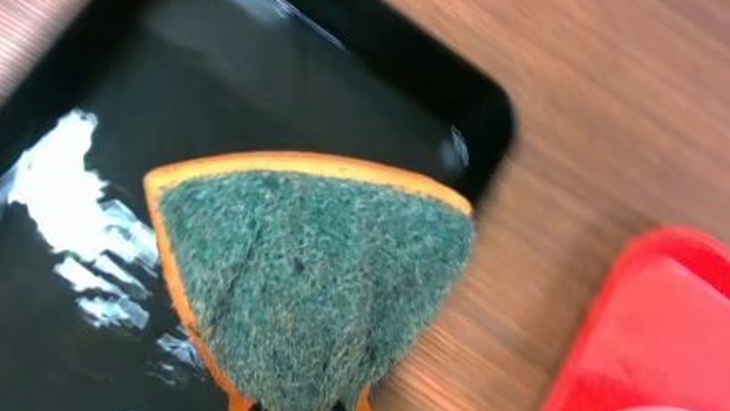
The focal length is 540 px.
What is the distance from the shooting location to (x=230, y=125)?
0.254m

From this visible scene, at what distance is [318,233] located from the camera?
0.317ft

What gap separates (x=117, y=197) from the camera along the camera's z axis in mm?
233

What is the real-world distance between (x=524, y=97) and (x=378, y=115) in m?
0.087

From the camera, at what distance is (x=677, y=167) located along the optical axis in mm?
331

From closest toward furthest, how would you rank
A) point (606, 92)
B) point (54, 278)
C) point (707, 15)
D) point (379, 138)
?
point (54, 278)
point (379, 138)
point (606, 92)
point (707, 15)

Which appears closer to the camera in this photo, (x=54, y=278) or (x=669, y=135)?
(x=54, y=278)

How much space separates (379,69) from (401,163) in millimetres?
49

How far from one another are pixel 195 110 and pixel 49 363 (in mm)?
130

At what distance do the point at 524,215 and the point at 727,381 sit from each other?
0.144 meters

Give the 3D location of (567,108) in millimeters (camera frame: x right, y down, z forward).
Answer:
(111, -53, 317)

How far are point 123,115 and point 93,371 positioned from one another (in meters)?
0.116

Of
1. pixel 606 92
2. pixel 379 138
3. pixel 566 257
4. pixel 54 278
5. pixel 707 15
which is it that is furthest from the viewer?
pixel 707 15

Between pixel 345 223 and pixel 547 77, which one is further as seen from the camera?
pixel 547 77

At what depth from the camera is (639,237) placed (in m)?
0.313

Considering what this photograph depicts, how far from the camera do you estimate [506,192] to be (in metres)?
0.295

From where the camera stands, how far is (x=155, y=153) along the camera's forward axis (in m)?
0.241

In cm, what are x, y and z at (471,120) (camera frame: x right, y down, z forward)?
(5.1, -4.1, 27.5)

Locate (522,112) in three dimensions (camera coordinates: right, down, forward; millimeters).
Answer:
(84, -50, 308)

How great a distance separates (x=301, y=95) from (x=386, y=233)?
182 millimetres

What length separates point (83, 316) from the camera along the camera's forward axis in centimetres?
21.9

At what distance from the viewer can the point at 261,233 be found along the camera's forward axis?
0.314 ft

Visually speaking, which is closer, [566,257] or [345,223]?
[345,223]
